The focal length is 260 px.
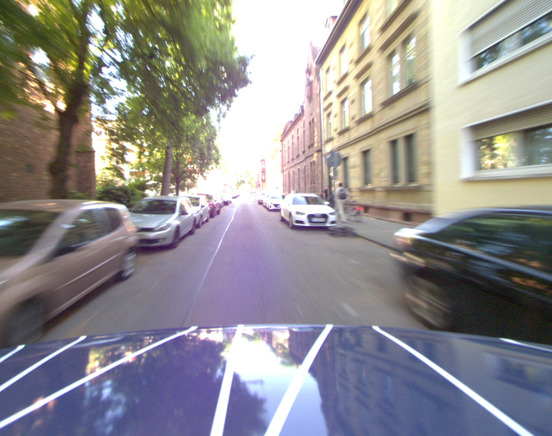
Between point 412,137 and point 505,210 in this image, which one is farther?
point 412,137

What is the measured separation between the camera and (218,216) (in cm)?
1817

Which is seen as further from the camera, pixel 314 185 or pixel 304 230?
pixel 314 185

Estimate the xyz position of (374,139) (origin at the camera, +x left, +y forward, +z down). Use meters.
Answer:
(-4.60, 13.06, -3.81)

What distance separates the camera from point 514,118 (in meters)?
6.57

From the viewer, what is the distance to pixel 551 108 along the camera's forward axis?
5.93 m

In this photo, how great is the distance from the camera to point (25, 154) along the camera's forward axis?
13.8m

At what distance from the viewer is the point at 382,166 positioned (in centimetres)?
1225

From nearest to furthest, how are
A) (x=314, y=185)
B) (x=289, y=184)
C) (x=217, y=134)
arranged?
(x=217, y=134) → (x=314, y=185) → (x=289, y=184)

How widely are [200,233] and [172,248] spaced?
3.63 meters

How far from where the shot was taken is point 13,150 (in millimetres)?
12984

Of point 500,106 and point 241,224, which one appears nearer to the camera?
point 500,106

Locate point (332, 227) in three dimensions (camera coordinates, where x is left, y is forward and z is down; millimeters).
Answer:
(-2108, 10738, 324)

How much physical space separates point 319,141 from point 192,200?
41.3ft

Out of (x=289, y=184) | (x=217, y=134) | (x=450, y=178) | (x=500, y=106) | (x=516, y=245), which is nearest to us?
(x=516, y=245)

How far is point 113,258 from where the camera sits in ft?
13.2

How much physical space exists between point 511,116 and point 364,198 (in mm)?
8058

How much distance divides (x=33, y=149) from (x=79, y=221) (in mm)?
17241

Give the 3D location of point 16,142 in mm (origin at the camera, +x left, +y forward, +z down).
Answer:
(15207, 13113, -4364)

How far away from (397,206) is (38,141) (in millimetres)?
20962

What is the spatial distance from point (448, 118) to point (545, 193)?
3.33m

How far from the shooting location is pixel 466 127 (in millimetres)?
7797

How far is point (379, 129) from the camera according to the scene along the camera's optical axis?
39.4ft
